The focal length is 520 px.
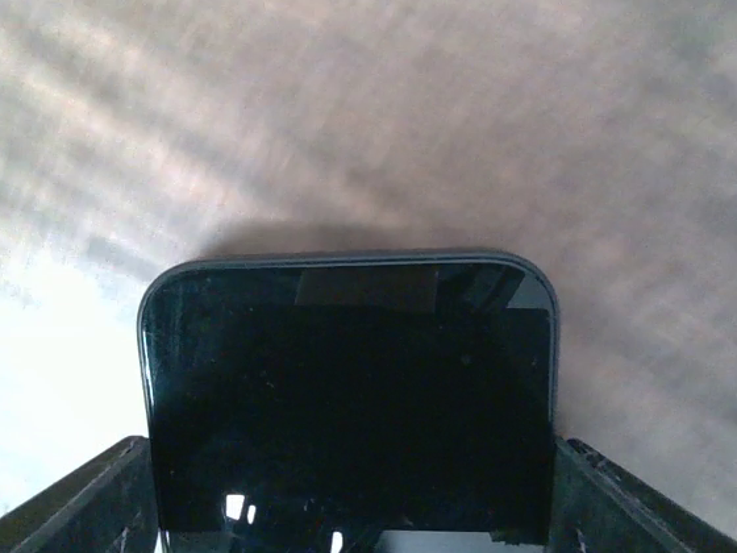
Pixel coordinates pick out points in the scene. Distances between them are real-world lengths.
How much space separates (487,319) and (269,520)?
52mm

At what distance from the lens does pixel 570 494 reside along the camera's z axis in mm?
86

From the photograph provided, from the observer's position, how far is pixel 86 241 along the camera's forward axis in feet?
0.313

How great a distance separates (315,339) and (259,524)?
0.118ft

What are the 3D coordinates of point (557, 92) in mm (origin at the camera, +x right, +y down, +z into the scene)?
(31, -30, 87)

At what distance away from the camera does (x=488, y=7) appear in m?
0.085

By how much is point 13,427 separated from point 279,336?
0.066 meters

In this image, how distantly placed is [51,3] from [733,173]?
0.121m

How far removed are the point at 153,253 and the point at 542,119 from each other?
0.074 metres

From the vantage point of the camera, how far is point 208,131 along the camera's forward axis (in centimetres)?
9.1

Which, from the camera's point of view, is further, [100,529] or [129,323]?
[129,323]

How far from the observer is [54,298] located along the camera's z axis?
98 mm

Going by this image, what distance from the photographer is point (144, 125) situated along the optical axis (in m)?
0.091

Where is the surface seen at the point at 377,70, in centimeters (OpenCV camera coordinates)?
(0.1, -3.5, 8.7)

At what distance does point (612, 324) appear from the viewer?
9.3 centimetres

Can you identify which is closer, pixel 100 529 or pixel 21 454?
pixel 100 529

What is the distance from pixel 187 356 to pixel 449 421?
0.046 meters

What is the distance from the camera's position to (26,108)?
92mm

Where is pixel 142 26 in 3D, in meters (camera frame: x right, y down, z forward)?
(-0.040, -0.044, 0.088)

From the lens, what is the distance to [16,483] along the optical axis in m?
0.106
